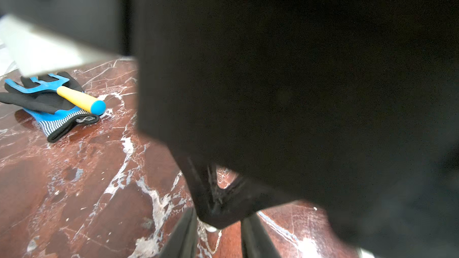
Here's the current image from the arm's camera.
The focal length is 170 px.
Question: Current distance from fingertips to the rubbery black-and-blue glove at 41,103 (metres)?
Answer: around 0.375m

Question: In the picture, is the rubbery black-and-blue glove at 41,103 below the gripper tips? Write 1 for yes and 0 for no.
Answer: 0

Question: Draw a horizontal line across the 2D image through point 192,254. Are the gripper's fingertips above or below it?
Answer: above

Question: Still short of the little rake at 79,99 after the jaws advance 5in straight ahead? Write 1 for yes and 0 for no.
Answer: 1

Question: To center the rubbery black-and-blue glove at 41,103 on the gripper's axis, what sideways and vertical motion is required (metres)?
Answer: left: 0.308m, down: 0.026m

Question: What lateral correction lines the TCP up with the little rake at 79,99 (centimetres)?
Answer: left: 23.6cm

